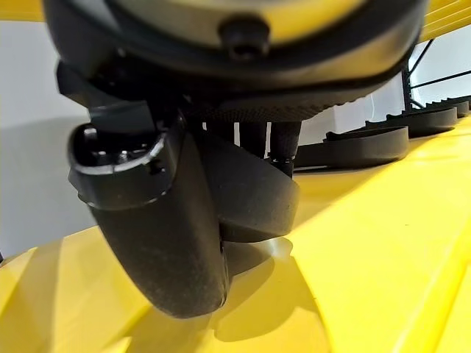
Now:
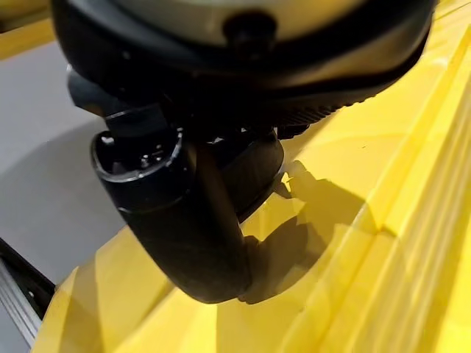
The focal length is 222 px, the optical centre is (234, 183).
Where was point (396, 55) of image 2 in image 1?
on the gripper
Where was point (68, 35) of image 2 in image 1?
on the gripper
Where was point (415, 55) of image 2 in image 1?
on the gripper
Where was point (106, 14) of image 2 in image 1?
on the gripper
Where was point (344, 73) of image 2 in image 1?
on the gripper
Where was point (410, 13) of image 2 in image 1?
on the gripper
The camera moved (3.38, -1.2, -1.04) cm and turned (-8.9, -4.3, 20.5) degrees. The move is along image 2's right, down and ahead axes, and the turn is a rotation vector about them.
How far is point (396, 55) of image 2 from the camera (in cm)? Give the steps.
In image 1: it moves with the camera, so can't triangulate
Estimated depth ≈ 5.1 cm
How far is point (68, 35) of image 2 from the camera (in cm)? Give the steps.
In image 1: it moves with the camera, so can't triangulate
Estimated depth ≈ 4.3 cm
